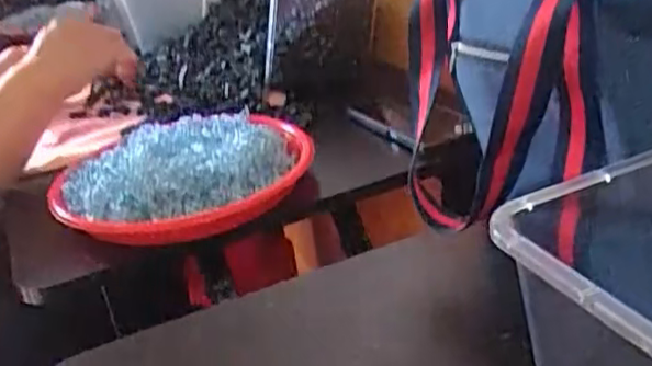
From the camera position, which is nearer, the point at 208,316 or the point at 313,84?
the point at 208,316

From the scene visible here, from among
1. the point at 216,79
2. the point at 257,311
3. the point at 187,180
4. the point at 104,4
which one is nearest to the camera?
the point at 257,311

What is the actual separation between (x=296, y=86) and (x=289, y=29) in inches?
2.85

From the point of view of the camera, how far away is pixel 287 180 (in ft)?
2.211

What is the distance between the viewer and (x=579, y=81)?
44.2 centimetres

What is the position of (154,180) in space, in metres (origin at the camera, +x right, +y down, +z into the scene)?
(-0.145, -0.002, 0.640)

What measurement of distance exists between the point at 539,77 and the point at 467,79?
0.097 meters

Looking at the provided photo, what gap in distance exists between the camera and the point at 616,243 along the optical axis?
444 millimetres

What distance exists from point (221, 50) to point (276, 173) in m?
0.396

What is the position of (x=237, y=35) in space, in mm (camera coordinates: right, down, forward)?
(-124, -209, 1062)

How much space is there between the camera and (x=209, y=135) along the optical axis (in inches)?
29.79

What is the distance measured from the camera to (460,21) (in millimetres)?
538

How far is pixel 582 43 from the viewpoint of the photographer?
42.7 cm

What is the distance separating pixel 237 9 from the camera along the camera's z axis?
1162 millimetres

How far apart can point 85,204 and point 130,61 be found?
1.055 feet

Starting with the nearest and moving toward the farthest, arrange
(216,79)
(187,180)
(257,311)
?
(257,311) → (187,180) → (216,79)

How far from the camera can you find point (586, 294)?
0.851ft

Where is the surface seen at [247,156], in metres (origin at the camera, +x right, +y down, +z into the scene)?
(-0.073, -0.025, 0.704)

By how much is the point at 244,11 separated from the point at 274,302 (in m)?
0.711

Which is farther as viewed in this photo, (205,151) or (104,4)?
(104,4)

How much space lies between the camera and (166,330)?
533mm

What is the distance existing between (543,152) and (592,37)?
79 millimetres

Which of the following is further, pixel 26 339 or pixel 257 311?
pixel 26 339
